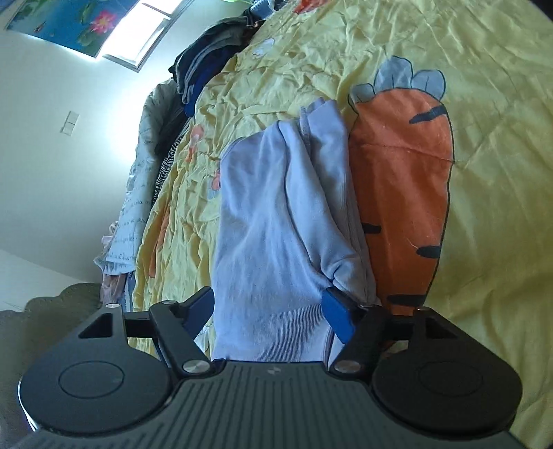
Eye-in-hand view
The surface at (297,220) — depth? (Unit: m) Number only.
0.182
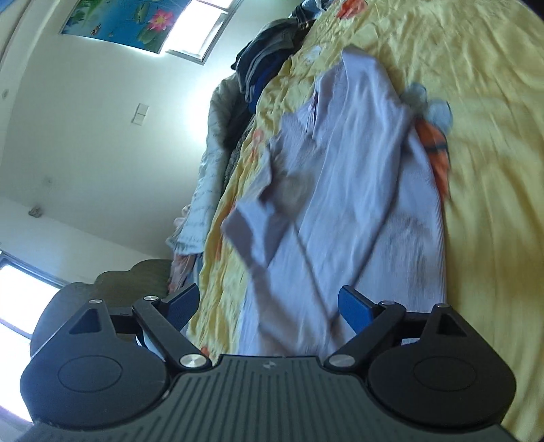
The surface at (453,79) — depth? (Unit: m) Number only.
0.136
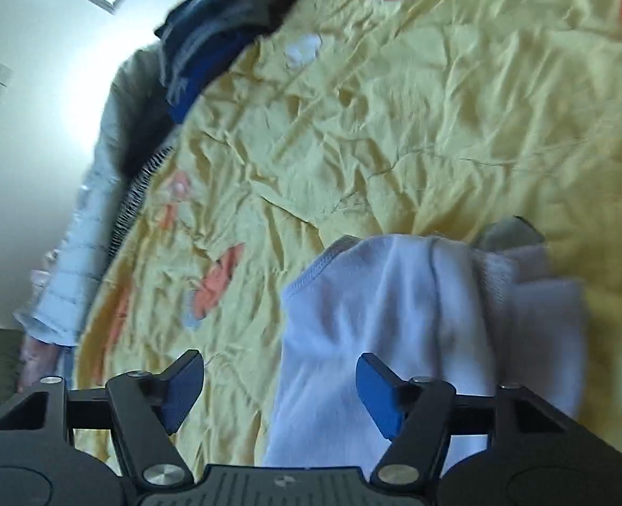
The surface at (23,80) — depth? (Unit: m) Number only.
1.417
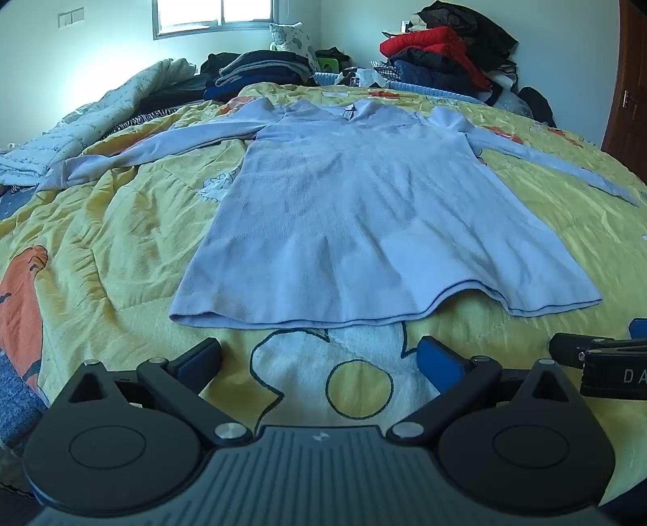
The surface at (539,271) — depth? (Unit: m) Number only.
0.183
